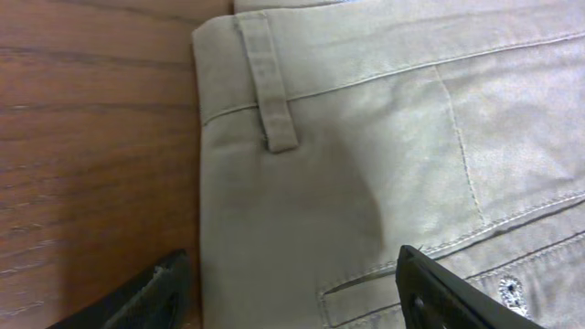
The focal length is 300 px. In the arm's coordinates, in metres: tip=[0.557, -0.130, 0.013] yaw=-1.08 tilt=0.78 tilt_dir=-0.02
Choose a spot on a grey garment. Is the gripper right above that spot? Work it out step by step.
Grey garment: at (423, 90)
Spot straight below the gripper: (288, 271)
Gap right in the image ≈ 0.051 m
Gap up in the image ≈ 0.068 m
Image right, in the arm's axes = (cos(yaw), sin(yaw)) = (cos(-1.08), sin(-1.08)) = (0.471, -0.882)
Image up, in the arm's axes = (-sin(yaw), cos(yaw)) = (0.882, 0.471)
Move = gap right × image right + gap up × image up = 0.051 × (0.471, -0.882) + 0.068 × (0.882, 0.471) = (0.084, -0.013) m
New position = tip + move = (0.557, -0.130) + (0.084, -0.013) = (0.641, -0.143) m
Length of the move = √(0.084² + (-0.013)²) = 0.085 m
Lined up (within 0.02 m)? 0.085 ≥ 0.02, so no
